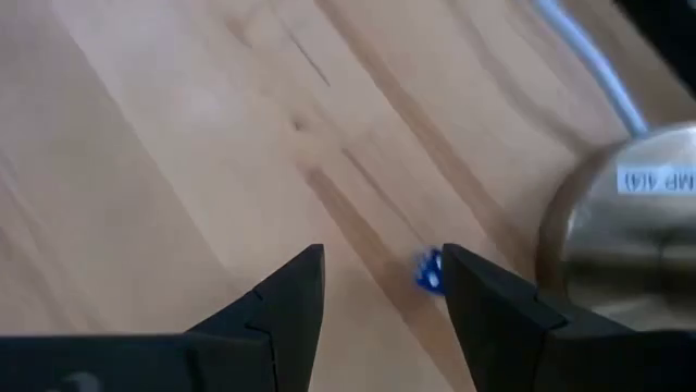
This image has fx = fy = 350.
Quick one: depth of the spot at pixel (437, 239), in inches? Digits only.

5.2

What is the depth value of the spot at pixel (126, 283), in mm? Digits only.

135

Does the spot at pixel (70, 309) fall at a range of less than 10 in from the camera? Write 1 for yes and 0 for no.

1

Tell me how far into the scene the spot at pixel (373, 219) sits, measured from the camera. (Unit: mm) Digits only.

135

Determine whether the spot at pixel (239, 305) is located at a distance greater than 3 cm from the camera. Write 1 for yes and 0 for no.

1

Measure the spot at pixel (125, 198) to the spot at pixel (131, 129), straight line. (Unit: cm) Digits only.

2.8

